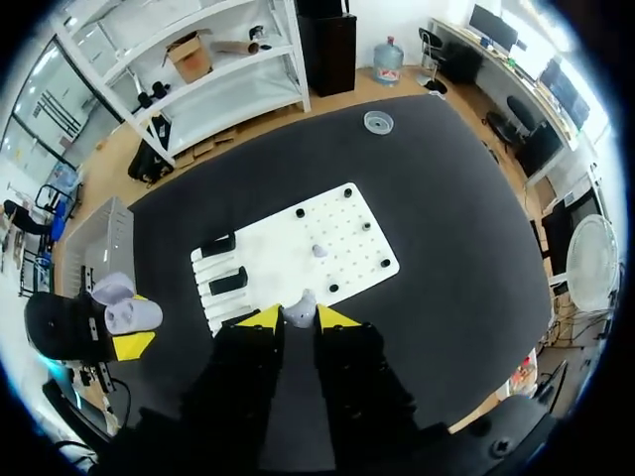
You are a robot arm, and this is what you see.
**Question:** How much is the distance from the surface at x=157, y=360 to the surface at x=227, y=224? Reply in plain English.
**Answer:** About 12.0 inches, straight-line.

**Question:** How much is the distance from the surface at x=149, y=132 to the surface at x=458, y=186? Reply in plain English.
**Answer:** About 72.9 inches, straight-line.

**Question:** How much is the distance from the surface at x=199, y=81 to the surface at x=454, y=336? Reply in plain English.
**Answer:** About 58.3 inches, straight-line.

